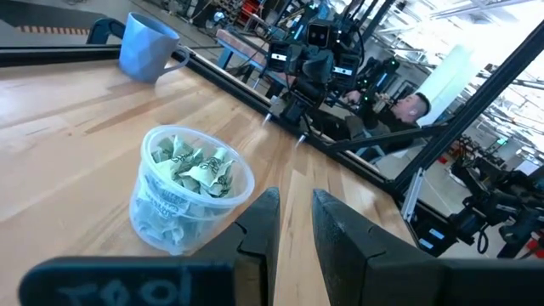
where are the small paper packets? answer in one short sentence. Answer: they're inside the clear round plastic tub on the table.
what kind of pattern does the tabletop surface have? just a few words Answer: light wood grain in strips
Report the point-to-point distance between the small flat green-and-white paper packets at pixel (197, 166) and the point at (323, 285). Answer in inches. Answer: 8.5
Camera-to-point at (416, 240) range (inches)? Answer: 25.0
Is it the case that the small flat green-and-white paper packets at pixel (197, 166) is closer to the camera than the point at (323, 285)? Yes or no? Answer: yes
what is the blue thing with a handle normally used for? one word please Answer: drinking
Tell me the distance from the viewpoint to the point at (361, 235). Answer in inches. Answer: 2.8
